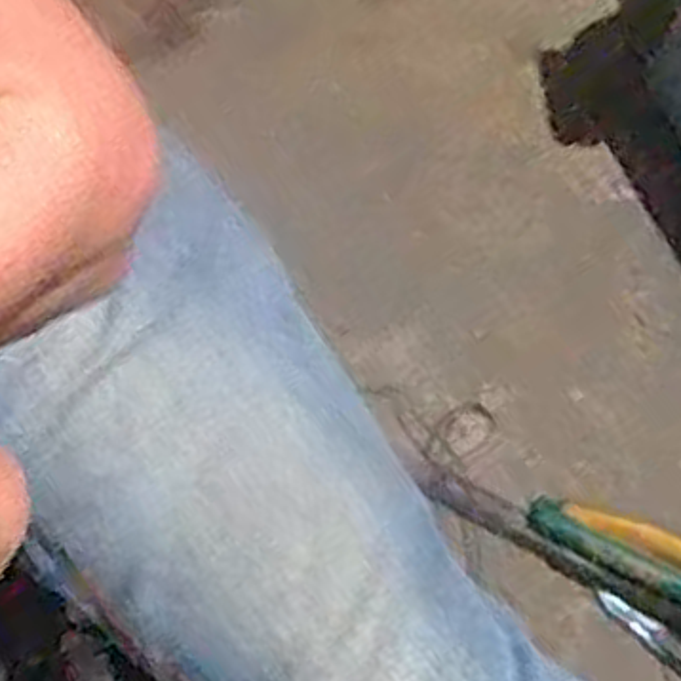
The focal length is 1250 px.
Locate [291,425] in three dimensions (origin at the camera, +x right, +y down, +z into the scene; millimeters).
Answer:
(-22, 37, 548)

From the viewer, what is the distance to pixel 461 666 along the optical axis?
1.854ft

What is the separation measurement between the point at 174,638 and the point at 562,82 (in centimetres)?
56.2

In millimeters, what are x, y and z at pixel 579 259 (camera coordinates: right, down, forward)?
(166, -57, 908)

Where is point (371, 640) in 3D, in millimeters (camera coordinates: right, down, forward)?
(13, 130, 548)

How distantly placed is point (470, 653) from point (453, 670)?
0.61 inches

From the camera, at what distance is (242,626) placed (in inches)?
21.61

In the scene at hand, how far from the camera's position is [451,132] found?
94.0 centimetres

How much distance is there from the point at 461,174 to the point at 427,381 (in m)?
0.173

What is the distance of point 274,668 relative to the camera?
1.805 ft

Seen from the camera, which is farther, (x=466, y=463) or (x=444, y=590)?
(x=466, y=463)

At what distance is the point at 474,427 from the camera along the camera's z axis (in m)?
0.833

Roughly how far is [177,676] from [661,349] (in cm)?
45.5

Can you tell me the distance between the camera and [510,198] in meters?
0.923

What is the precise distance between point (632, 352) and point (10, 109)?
75.1 centimetres

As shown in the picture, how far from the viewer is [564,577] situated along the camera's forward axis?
80.3 centimetres

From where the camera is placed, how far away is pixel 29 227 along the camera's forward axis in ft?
0.549

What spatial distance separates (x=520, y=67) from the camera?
3.134 ft

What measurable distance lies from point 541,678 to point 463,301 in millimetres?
334
